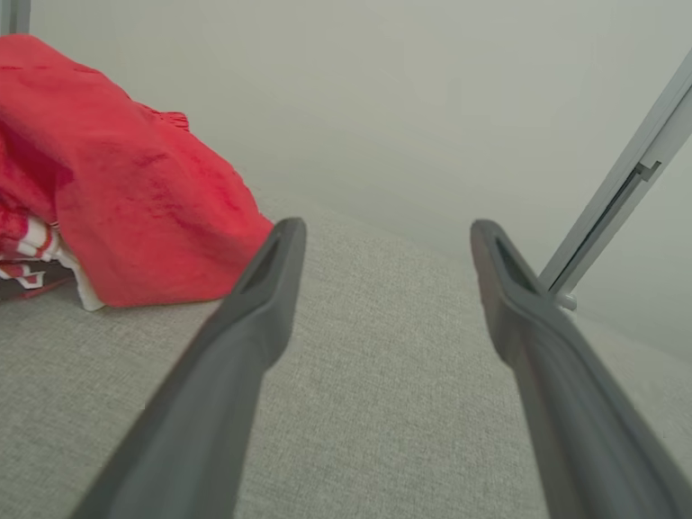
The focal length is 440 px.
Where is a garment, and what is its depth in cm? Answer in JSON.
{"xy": [53, 179], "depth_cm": 21.6}
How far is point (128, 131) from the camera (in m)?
0.236
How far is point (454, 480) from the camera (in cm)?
24.1
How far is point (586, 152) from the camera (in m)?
0.669
